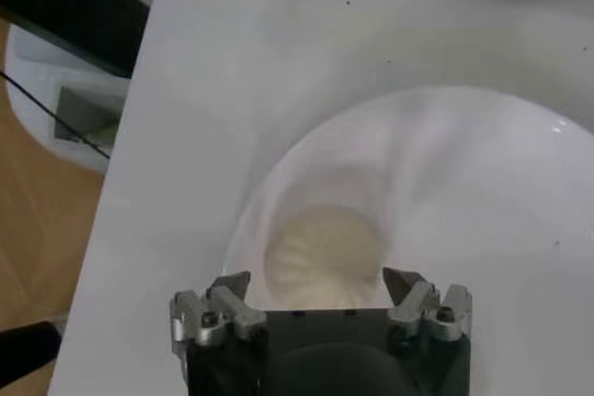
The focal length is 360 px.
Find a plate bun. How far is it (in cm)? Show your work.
Pixel: (322, 256)
Endpoints: (265, 257), (381, 257)
Size in pixels = 381 − 265 = 116 px
Physical size ≈ 7.8 cm
Distance = focal length × physical size / size in pixels = 360 × 7.8 / 116 = 24.2 cm
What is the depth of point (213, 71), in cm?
29.2
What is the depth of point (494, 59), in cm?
28.3
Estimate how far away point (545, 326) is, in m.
0.257
